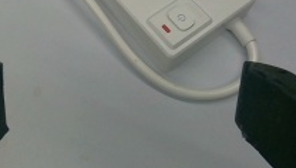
### How far into the scene is the spot at x=184, y=81, counting from the camera?
A) 23.1 centimeters
B) 38.7 centimeters
A

### Give me the depth of the spot at x=90, y=150.
A) 20.7 centimeters
B) 13.5 centimeters
C) 8.8 centimeters
A

### Which one is closer to the lens, the spot at x=225, y=4 or the spot at x=3, y=148, in this image?
A) the spot at x=225, y=4
B) the spot at x=3, y=148
B

### how far is it the spot at x=95, y=134 to the spot at x=215, y=2
A) 28.5 centimeters
B) 18.9 centimeters
C) 12.6 centimeters
D) 8.3 centimeters
C

### Depth estimate for the spot at x=80, y=20, please.
A) 16.7 centimeters
B) 23.9 centimeters
B

